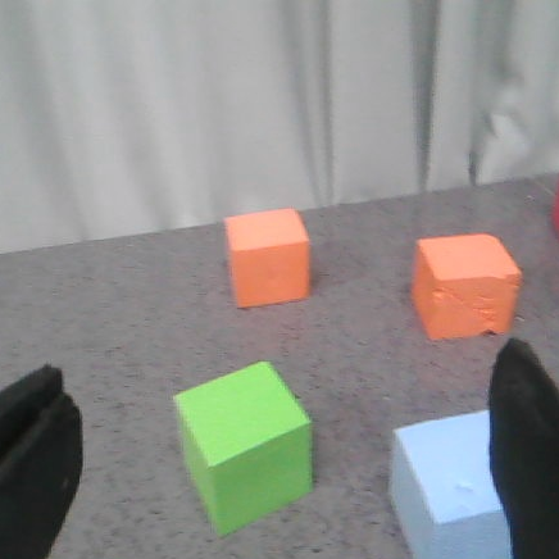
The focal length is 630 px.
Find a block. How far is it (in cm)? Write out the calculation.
Location: (242, 423)
Opposite edges: (219, 378), (276, 509)
Apparent size = √((276 - 219)² + (509 - 378)²) = 143 px
True size ≈ 8.3 cm
Distance = focal length × true size / apparent size = 630 × 8.3 / 143 = 36.6 cm
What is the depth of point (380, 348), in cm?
48.9
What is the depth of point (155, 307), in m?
0.546
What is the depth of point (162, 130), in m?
0.607
